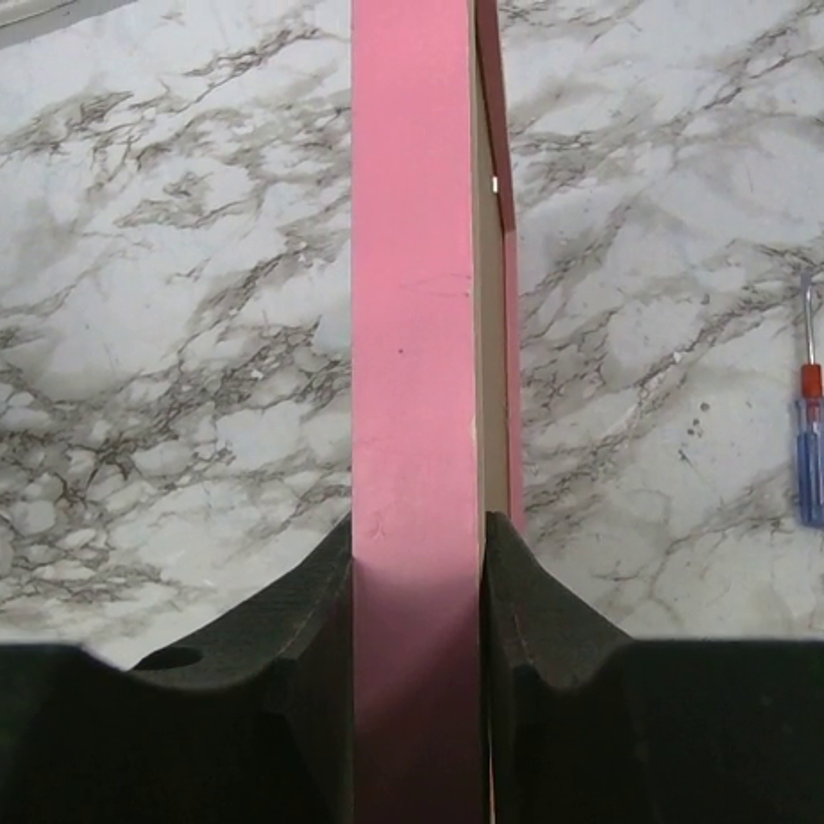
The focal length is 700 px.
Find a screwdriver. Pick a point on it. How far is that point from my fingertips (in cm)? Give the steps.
Where the fingertips would meet: at (429, 526), depth ≈ 14.9 cm
Screwdriver: at (815, 442), depth ≈ 43.8 cm
Forward = object depth - fingertip depth = 43.8 - 14.9 = 28.9 cm
Right of the fingertips ≈ 22.9 cm
Down from the fingertips ≈ -1.6 cm
Straight-line distance = √(forward² + right² + down²) = √(28.9² + 22.9² + (-1.6)²) = 36.9 cm
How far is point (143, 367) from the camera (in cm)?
47.4
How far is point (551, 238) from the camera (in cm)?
47.7
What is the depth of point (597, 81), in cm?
49.3
